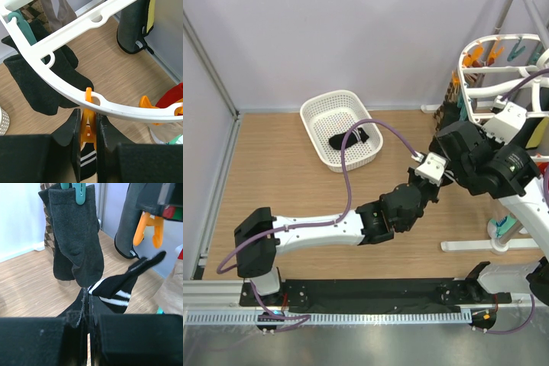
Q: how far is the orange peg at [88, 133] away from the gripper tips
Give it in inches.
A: 0.9 inches
